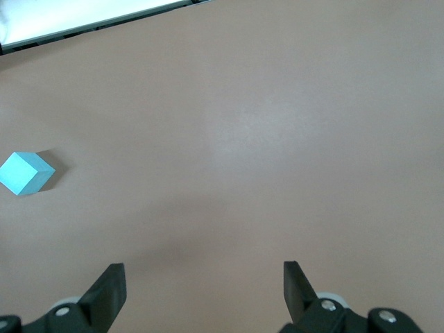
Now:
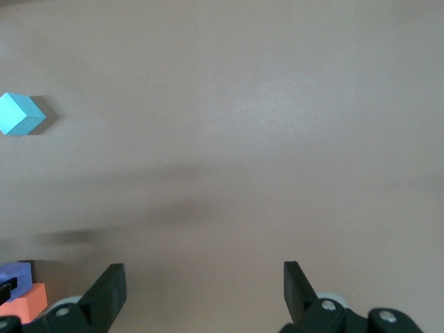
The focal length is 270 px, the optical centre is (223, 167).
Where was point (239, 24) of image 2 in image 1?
[232, 46]
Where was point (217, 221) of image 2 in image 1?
[247, 243]
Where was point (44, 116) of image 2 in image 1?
[53, 170]
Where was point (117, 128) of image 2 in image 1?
[129, 168]
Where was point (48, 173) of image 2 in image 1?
[65, 227]
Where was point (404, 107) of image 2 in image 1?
[405, 94]
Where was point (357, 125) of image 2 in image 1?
[365, 119]
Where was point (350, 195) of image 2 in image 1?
[374, 189]
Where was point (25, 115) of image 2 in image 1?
[35, 171]
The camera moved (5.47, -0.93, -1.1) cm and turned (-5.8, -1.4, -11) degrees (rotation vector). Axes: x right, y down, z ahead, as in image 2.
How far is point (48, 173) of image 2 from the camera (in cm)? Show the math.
In image 1: (65, 227)
Lens distortion: small
With the camera's turn undone = (65, 227) rotated by (5.8, 1.4, 11) degrees = (70, 169)
Disparity in x = 70 - 48 = 22 px
Pixels from centre = 70 - 223 = -153 px
Depth = (focal length * move right - pixels from centre * move ahead) / disparity = (270 * 5.47 - (-153) * (-1.1)) / 22 = (1476.9 - 168.3) / 22 = 1308.6 / 22 = 59.5 cm
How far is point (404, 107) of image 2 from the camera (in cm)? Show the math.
In image 1: (405, 94)
Lens distortion: small
With the camera's turn undone = (405, 94) rotated by (5.8, 1.4, 11) degrees = (434, 101)
Disparity in x = 434 - 404 = 30 px
Pixels from centre = 434 - 223 = 211 px
Depth = (focal length * move right - pixels from centre * move ahead) / disparity = (270 * 5.47 - 211 * (-1.1)) / 30 = (1476.9 - (-232.1)) / 30 = 1709 / 30 = 57.0 cm
